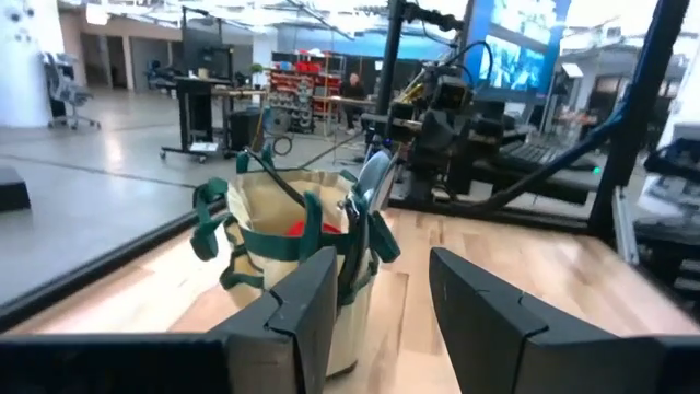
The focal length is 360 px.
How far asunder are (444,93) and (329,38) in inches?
167.09

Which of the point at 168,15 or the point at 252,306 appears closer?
the point at 252,306

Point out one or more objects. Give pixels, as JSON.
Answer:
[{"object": "bag", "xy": [295, 252]}]

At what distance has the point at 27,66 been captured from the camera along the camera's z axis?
13.083 ft

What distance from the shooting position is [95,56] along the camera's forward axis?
502.9 centimetres

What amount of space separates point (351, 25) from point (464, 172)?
4095 mm

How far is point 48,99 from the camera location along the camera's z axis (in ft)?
13.732

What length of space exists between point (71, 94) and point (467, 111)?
530.8 centimetres

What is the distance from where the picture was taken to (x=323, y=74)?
430.3cm

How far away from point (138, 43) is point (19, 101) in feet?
5.398

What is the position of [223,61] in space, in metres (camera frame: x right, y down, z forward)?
(-1.427, -1.525, 3.883)

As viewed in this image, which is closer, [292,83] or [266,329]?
[266,329]

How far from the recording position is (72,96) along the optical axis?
4293 mm

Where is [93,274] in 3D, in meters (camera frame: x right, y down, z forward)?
(-0.306, 0.087, 0.413)

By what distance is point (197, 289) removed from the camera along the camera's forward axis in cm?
41.0

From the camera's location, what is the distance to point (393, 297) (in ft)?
1.385

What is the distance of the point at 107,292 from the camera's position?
39.3cm
